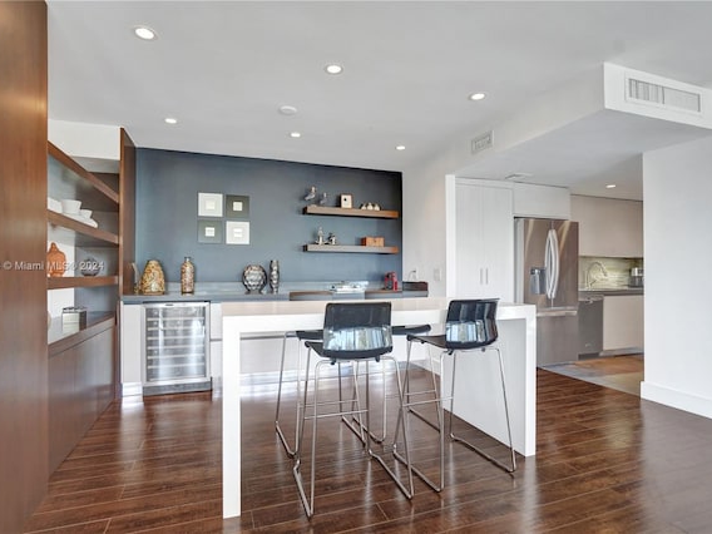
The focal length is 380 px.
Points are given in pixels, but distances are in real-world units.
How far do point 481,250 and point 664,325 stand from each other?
5.91 feet

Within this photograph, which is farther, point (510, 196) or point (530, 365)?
point (510, 196)

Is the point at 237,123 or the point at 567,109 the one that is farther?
the point at 237,123

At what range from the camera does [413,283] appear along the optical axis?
489 centimetres

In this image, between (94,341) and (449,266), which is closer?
(94,341)

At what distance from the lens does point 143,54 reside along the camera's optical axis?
7.74ft

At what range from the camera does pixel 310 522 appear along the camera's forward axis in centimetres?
175

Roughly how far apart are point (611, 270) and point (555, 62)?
4.66 metres

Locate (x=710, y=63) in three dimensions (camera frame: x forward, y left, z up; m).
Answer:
(2.58, -2.33, 1.34)

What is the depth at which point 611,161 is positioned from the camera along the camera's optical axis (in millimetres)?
3806

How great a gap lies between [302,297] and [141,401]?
5.73ft

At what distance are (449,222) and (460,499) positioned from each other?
2936 millimetres

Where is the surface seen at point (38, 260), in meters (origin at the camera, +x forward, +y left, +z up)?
(1.83, 1.57, 0.03)

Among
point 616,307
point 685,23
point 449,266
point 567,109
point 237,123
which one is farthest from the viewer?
point 616,307

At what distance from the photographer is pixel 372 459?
2348 millimetres

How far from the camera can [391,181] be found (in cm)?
528

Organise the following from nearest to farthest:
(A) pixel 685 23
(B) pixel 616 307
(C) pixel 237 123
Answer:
1. (A) pixel 685 23
2. (C) pixel 237 123
3. (B) pixel 616 307

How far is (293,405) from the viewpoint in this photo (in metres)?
3.29

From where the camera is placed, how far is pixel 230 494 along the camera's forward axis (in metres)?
1.79

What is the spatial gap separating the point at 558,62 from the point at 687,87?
1.14 m

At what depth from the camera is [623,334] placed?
17.8ft

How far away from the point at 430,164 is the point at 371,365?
8.11 ft

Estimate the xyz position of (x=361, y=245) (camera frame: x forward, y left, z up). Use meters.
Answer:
(5.10, -0.07, 0.30)
